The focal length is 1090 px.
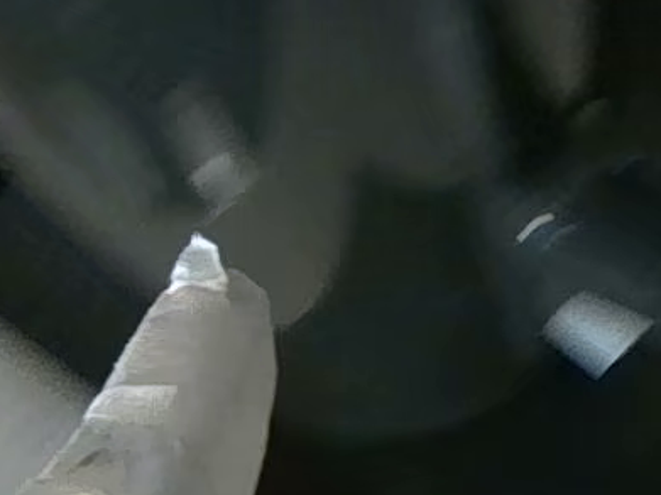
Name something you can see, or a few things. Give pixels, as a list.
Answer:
- kettle (489, 27)

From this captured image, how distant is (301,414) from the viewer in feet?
0.907

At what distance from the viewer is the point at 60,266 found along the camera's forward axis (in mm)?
343

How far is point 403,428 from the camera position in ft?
0.912

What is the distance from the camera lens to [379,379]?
0.254m

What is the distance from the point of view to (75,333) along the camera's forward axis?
332mm
